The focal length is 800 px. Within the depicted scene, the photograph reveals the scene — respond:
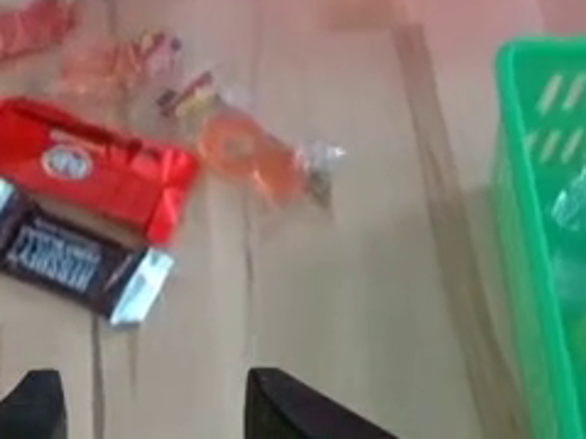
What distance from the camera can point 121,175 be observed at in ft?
0.926

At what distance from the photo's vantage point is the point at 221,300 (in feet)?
0.910

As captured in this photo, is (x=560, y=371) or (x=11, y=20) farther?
(x=11, y=20)

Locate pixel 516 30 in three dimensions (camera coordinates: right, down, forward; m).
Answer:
(0.080, -0.070, 0.336)

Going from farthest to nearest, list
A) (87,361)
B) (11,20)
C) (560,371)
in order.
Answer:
(11,20) → (87,361) → (560,371)

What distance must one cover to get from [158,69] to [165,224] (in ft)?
0.226

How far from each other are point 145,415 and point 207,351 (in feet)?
0.098

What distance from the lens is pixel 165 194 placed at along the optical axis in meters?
0.283

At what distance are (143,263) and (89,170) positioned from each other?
4.0 centimetres

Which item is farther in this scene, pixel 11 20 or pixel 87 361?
pixel 11 20

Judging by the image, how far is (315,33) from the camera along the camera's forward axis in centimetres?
33.2

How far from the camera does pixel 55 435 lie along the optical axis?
82 mm

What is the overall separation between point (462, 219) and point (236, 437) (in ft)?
0.358

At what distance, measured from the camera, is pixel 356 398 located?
0.868 ft

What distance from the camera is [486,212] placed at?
0.299 m

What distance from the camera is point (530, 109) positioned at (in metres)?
0.277

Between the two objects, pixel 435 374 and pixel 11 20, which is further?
pixel 11 20

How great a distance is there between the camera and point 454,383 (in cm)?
26.9

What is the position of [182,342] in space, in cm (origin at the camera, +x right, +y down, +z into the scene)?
(-3.8, 4.1, 26.9)

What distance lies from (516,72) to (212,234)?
0.108 metres

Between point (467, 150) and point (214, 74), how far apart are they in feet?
0.319

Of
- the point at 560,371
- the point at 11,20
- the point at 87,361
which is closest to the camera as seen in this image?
the point at 560,371

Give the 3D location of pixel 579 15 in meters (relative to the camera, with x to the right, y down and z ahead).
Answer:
(0.104, -0.075, 0.340)
